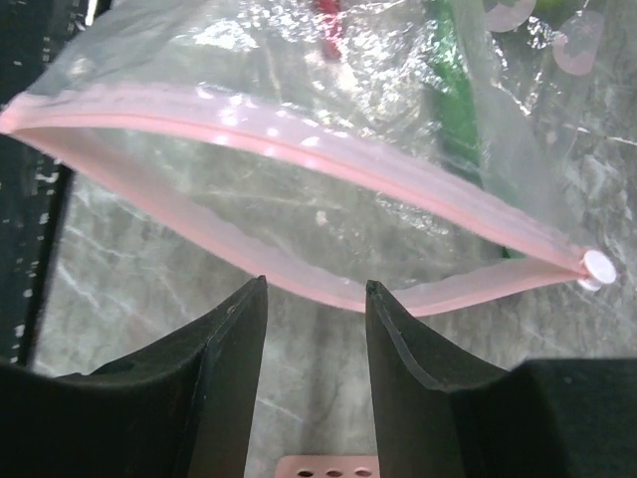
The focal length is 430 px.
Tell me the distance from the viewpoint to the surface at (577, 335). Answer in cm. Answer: The camera is 25.0cm from the surface at (577, 335).
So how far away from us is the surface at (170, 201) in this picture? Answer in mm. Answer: Depth: 155mm.
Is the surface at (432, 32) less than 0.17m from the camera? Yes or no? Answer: no
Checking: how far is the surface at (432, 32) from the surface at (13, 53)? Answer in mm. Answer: Approximately 225mm.
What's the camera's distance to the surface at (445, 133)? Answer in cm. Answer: Depth: 23.9cm.
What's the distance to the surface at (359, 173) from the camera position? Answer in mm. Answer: Close to 116mm.
